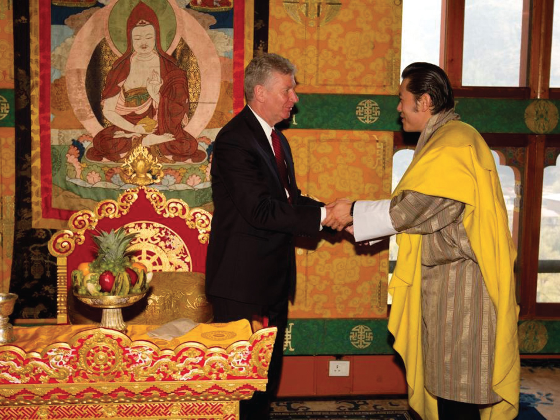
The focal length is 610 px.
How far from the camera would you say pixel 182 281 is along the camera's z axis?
358 centimetres

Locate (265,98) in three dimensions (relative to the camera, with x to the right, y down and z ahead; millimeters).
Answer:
(-75, -567, 3101)

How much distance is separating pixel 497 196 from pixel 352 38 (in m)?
1.77

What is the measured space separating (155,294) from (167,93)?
50.6 inches

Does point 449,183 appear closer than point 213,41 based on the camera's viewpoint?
Yes

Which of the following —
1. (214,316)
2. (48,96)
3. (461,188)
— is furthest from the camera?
(48,96)

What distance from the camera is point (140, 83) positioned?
390 centimetres

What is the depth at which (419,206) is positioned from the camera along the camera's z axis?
106 inches

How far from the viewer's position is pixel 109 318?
2.34 meters

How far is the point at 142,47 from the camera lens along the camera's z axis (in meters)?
3.89

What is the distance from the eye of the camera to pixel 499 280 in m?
2.59

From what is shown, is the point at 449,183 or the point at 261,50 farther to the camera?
the point at 261,50

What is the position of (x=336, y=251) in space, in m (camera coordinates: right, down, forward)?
(0.38, 0.28, 4.14)

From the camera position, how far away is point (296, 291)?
4132 millimetres

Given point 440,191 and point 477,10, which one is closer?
point 440,191

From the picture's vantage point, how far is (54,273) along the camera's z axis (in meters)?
3.97

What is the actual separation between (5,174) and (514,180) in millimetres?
3515

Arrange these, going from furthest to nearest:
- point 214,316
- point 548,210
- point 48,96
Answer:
1. point 548,210
2. point 48,96
3. point 214,316

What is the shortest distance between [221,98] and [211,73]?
168 mm

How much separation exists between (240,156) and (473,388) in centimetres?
149

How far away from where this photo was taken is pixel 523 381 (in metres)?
4.30

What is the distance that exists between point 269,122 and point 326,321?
161cm

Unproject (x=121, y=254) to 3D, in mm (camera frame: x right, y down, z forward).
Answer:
(-603, 168, 2325)
